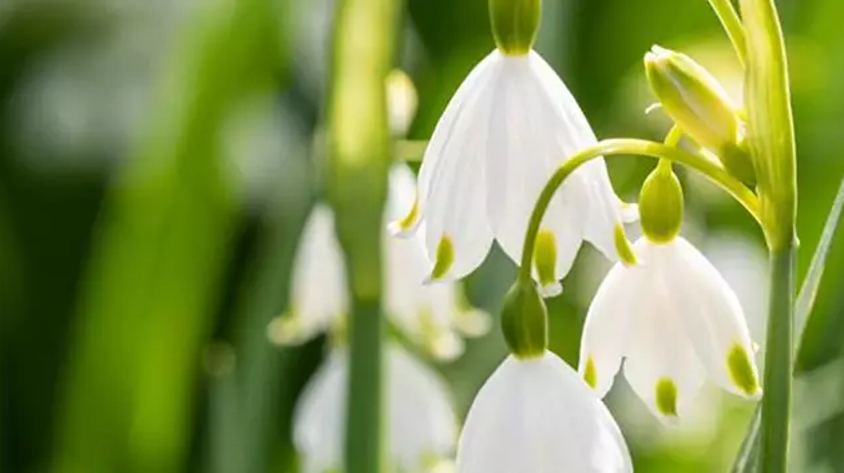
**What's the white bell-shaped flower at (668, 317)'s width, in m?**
0.014 m

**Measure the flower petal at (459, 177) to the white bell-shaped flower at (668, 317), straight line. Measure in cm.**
2.1 cm

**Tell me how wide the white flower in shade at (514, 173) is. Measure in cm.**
2.1 cm

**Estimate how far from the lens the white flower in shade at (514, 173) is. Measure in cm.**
22.2 cm

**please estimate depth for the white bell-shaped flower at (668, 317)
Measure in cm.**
22.5 cm

